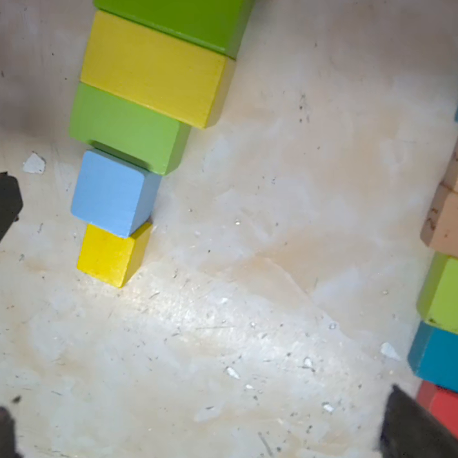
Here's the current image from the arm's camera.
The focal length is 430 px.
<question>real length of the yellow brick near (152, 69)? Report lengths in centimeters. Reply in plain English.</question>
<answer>The physical length of the yellow brick near (152, 69) comes to roughly 6.3 cm.</answer>
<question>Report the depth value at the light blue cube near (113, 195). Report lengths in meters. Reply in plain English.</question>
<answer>Seen from the camera, the light blue cube near (113, 195) lies at a depth of 0.195 m.</answer>
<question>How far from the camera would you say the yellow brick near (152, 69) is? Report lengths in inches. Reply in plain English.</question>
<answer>The yellow brick near (152, 69) is at a depth of 7.2 in.</answer>
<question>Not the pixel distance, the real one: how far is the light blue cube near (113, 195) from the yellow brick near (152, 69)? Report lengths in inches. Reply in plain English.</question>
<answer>distance from the light blue cube near (113, 195) to the yellow brick near (152, 69) is roughly 2.2 in</answer>
